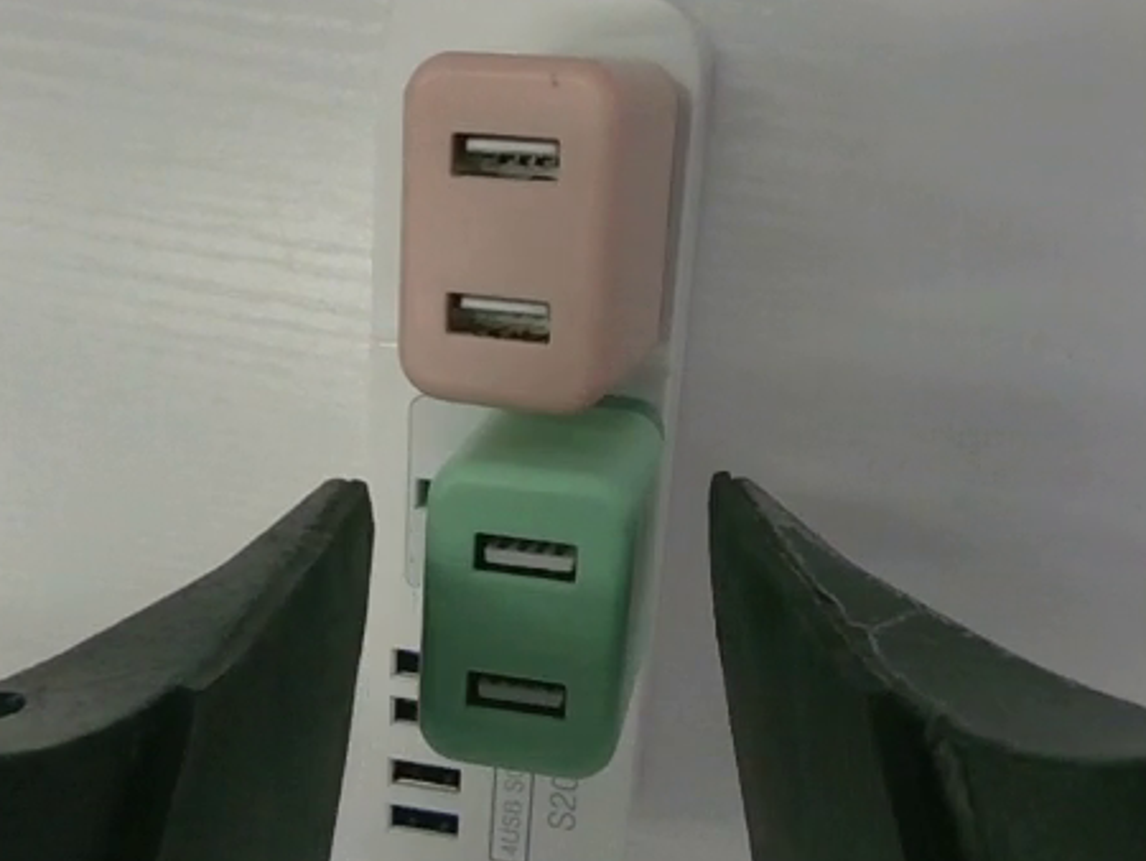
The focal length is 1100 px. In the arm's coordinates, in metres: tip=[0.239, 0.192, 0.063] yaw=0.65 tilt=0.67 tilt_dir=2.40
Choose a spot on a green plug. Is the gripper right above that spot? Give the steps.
Green plug: at (541, 498)
Going straight down, the gripper lands at: (535, 497)
Error right in the picture ≈ 0.003 m
Error up in the picture ≈ 0.007 m
Picture right, in the arm's axes = (cos(yaw), sin(yaw)) = (cos(0.65), sin(0.65)) = (0.796, 0.605)
Picture up, in the arm's axes = (-sin(yaw), cos(yaw)) = (-0.605, 0.796)
Move = error right * picture right + error up * picture up = 0.003 * (0.796, 0.605) + 0.007 * (-0.605, 0.796) = (-0.002, 0.007) m
New position = tip + move = (0.239, 0.192) + (-0.002, 0.007) = (0.237, 0.199) m
Distance to move = sqrt((-0.002)^2 + 0.007^2) = 0.007 m
Lined up (within 0.02 m)? 0.007 < 0.02, so yes
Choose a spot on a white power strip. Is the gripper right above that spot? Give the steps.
White power strip: at (525, 841)
Going straight down, the gripper lands at: (535, 497)
Error right in the picture ≈ -0.006 m
Error up in the picture ≈ -0.074 m
Picture right, in the arm's axes = (cos(yaw), sin(yaw)) = (cos(0.65), sin(0.65)) = (0.796, 0.605)
Picture up, in the arm's axes = (-sin(yaw), cos(yaw)) = (-0.605, 0.796)
Move = error right * picture right + error up * picture up = -0.006 * (0.796, 0.605) + (-0.074) * (-0.605, 0.796) = (0.040, -0.063) m
New position = tip + move = (0.239, 0.192) + (0.040, -0.063) = (0.279, 0.129) m
Distance to move = sqrt(0.040^2 + (-0.063)^2) = 0.075 m
Lined up (within 0.02 m)? 0.075 >= 0.02, so no
